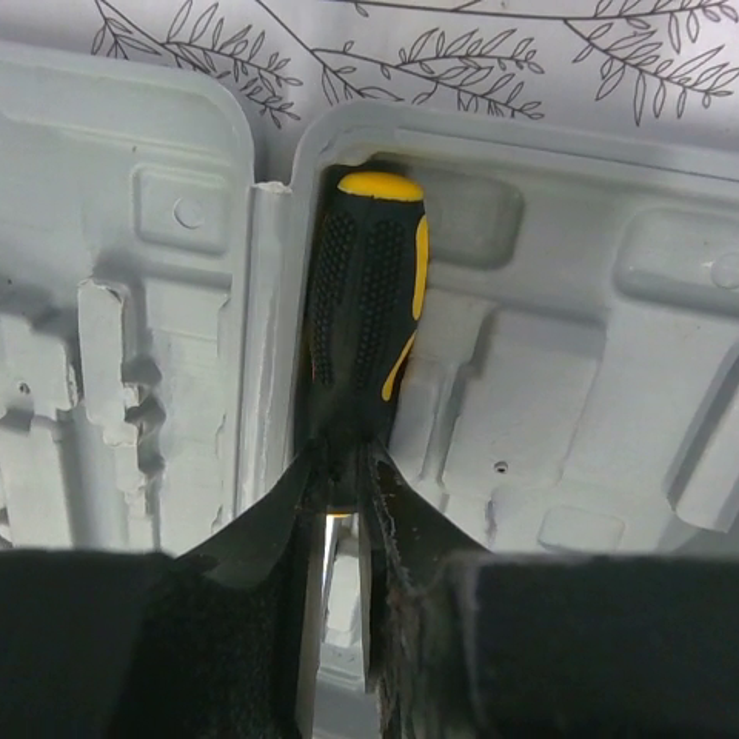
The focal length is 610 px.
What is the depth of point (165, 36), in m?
0.136
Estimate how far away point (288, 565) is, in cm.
7.5
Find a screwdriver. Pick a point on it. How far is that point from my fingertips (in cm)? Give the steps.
Where the fingertips would meet: pixel (342, 451), depth: about 14.9 cm
Screwdriver: pixel (365, 291), depth: about 12.7 cm
Ahead = object depth - fingertip depth = 12.7 - 14.9 = -2.2 cm
Right of the fingertips: about 0.5 cm
Down from the fingertips: about -3.6 cm
Distance = sqrt(ahead^2 + right^2 + down^2) = sqrt((-2.2)^2 + 0.5^2 + (-3.6)^2) = 4.2 cm
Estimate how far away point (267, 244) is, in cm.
13.9
